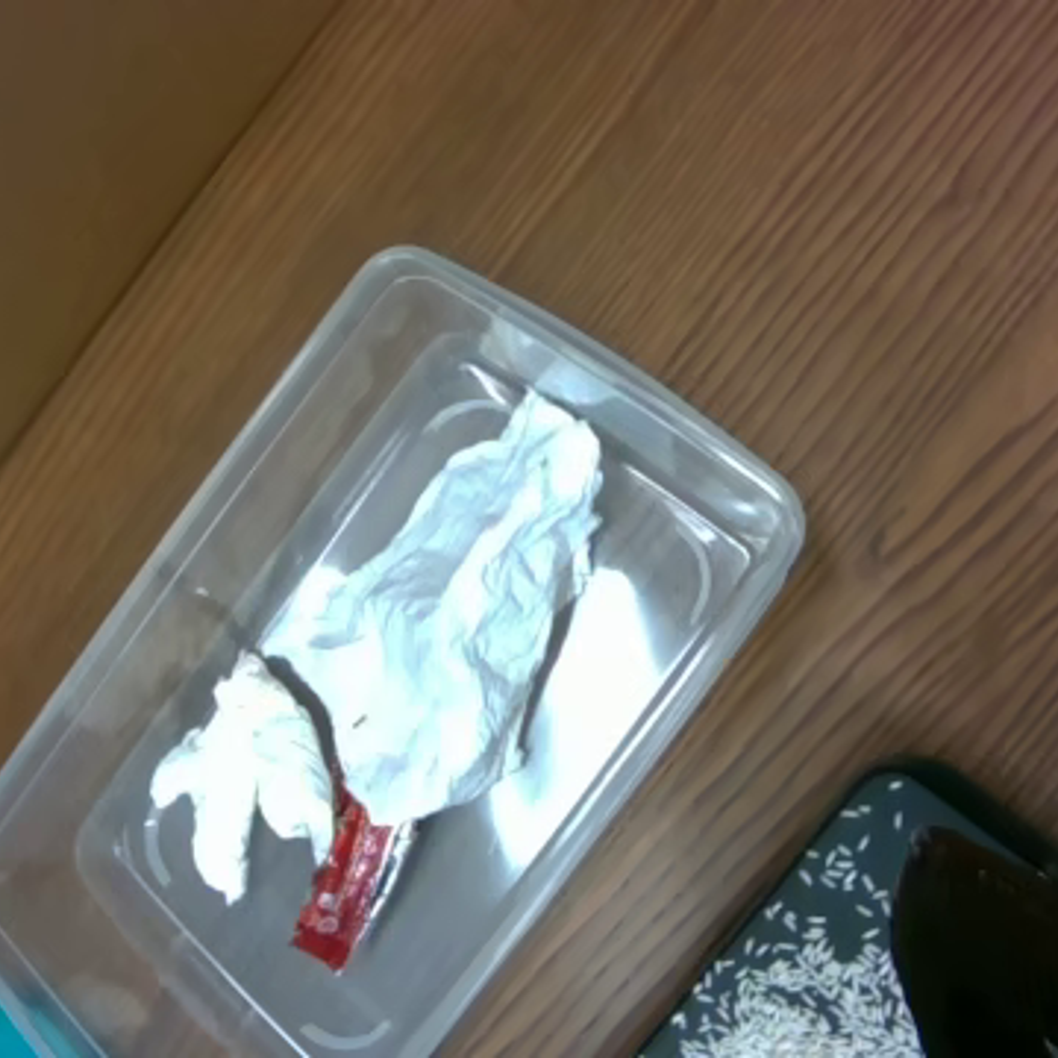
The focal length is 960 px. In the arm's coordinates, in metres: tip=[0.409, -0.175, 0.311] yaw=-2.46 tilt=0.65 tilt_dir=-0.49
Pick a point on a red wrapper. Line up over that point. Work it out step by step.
Red wrapper: pixel (348, 889)
Going straight down, the gripper lands at: (647, 730)
Offset right in the image ≈ -0.118 m
Offset up in the image ≈ -0.064 m
Image right, in the arm's axes = (cos(yaw), sin(yaw)) = (cos(-2.46), sin(-2.46)) = (-0.777, -0.630)
Image up, in the arm's axes = (-sin(yaw), cos(yaw)) = (0.630, -0.777)
Move = offset right · image right + offset up · image up = -0.118 · (-0.777, -0.630) + (-0.064) · (0.630, -0.777) = (0.051, 0.124) m
Target = tip + move = (0.409, -0.175) + (0.051, 0.124) = (0.460, -0.051) m
Distance to move = √(0.051² + 0.124²) = 0.134 m
Already lined up (within 0.02 m)? 0.134 ≥ 0.02, so no
